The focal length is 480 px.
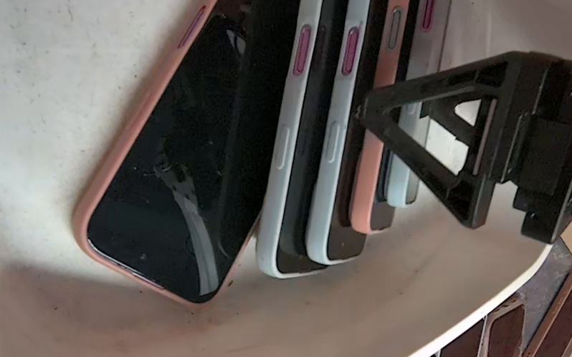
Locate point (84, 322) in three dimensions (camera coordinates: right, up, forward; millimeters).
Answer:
(-81, -56, 197)

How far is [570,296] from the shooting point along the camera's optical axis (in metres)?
0.54

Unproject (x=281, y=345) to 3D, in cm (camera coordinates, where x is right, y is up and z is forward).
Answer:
(-0.2, -7.5, 22.2)

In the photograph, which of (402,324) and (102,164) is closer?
(102,164)

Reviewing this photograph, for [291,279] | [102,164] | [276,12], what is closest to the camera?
[102,164]

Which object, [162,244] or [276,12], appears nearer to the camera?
[162,244]

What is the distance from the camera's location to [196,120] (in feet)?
0.71

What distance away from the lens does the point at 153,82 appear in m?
0.21

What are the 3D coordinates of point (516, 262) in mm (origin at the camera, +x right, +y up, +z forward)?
(151, -52, 298)

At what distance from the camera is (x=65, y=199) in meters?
0.20

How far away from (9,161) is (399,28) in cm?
18.3

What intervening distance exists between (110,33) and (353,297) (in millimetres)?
168

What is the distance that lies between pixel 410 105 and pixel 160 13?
0.12 m

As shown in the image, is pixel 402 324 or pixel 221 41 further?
pixel 402 324

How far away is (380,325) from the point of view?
0.24 metres

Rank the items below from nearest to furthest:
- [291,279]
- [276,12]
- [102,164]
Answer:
[102,164], [276,12], [291,279]

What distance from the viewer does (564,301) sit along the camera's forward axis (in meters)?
0.53

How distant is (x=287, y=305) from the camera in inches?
9.78

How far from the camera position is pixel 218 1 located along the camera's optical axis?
0.22 meters

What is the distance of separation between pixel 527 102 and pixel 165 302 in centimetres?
17.2

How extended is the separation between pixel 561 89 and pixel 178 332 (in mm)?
187

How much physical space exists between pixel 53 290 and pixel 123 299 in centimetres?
2.7

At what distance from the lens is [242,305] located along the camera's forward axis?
0.24 meters
